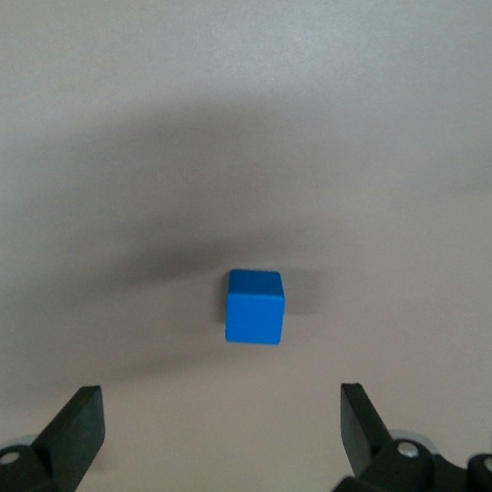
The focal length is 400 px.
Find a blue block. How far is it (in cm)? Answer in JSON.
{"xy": [254, 305], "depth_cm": 34.9}
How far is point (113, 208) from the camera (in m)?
0.37
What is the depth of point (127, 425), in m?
0.46
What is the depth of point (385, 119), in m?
0.34
